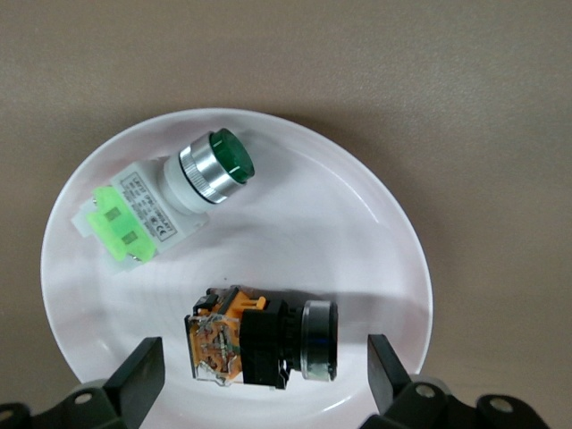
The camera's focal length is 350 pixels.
[INFO] sensor-to-green switch located at x=171, y=201 distance: 14.0 cm.
[INFO] farther item, the surface at x=522, y=375 vs the orange switch located at x=259, y=340: The surface at x=522, y=375.
[INFO] est. distance the green switch located at x=171, y=201 to the orange switch located at x=259, y=340: 7.0 cm.
[INFO] distance camera to the surface at x=388, y=86: 14.6 cm.
[INFO] the surface at x=336, y=360 → the surface at x=522, y=375 length: 10.1 cm.
[INFO] viewer distance to the surface at x=336, y=360: 15.3 cm.
[INFO] the surface at x=256, y=73 camera range: 15.1 cm.
[INFO] est. distance the surface at x=391, y=49 to the surface at x=256, y=73: 5.7 cm.
